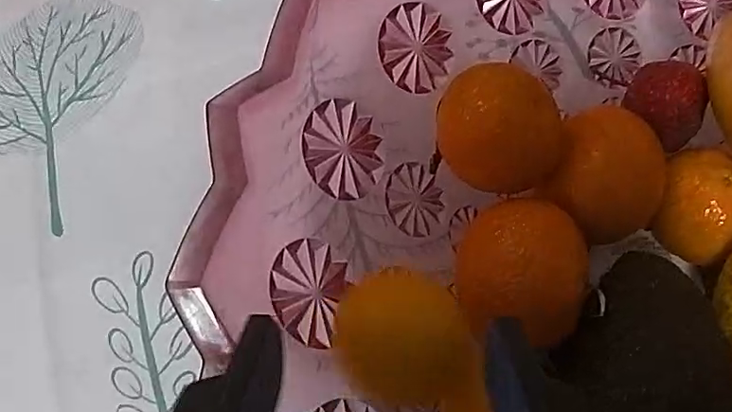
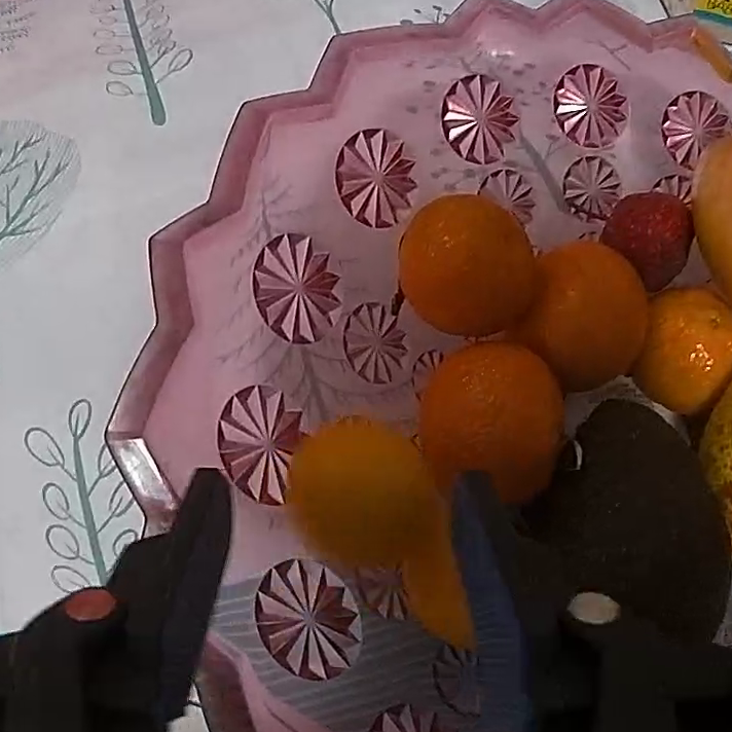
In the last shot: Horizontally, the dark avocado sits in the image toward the right.
